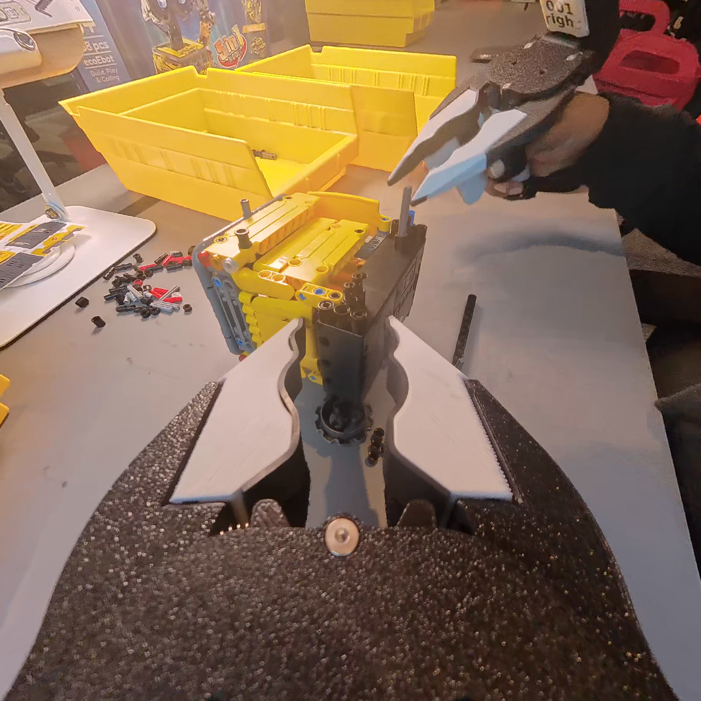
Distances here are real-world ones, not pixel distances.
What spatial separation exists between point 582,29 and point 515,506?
0.335 m

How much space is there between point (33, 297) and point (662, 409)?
1.816 feet

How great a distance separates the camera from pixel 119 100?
0.393 m

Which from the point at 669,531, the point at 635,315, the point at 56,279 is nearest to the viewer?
the point at 669,531

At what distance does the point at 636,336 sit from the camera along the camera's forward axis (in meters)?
0.257

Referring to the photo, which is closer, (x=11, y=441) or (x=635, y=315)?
(x=11, y=441)

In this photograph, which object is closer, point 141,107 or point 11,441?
point 11,441

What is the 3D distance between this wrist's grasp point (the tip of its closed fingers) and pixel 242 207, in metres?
0.096

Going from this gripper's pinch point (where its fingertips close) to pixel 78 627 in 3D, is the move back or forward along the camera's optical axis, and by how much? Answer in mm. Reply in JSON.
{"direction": "back", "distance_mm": 108}

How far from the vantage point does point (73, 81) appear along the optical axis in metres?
0.419

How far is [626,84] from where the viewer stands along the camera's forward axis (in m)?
0.673

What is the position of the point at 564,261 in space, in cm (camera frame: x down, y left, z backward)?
(-9.8, -23.4, -32.2)

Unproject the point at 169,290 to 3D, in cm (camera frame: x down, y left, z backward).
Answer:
(-6.0, 18.1, -29.5)

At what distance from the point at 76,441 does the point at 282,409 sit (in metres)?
0.219

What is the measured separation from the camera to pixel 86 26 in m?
0.386

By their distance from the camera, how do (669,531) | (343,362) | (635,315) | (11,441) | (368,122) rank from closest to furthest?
(343,362) < (669,531) < (11,441) < (635,315) < (368,122)

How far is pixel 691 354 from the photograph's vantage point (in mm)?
236

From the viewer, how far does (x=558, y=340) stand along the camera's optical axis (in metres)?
0.256

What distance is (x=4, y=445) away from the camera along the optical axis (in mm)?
206

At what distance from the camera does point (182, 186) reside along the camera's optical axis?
362 millimetres

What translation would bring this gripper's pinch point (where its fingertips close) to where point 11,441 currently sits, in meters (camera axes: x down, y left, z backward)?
(0.078, 0.239, -0.055)

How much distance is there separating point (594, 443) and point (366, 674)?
23.4 centimetres

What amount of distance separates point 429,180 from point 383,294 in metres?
0.158

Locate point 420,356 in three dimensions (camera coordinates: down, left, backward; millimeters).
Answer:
(2, -25, -106)

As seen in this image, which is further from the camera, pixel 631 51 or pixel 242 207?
pixel 631 51

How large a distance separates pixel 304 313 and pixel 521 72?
0.278m

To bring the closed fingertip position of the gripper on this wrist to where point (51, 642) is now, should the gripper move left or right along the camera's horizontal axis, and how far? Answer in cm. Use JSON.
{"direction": "left", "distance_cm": 4.3}
